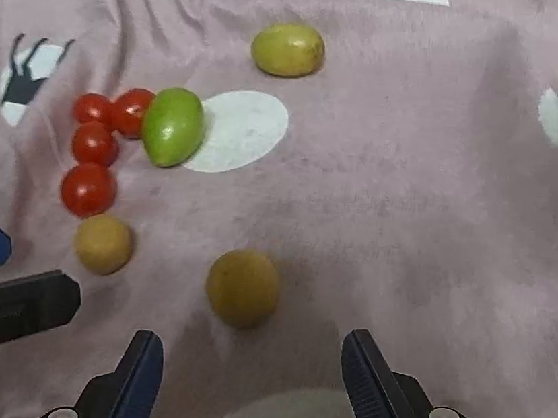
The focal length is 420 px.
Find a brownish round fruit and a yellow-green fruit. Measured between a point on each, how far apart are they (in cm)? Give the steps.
Brownish round fruit: at (103, 239), depth ≈ 17.1 cm
Yellow-green fruit: at (241, 279), depth ≈ 14.4 cm
Difference in the image plane ≈ 6.2 cm
Depth difference = 17.1 - 14.4 = 2.7 cm
Total distance = √(difference in the image plane² + depth difference²) = √(6.2² + 2.7²) = 6.8 cm
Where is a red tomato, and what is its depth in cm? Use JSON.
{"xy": [88, 187], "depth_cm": 19.4}
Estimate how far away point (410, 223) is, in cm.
16.4
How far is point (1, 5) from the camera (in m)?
0.27
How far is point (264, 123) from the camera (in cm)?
22.6
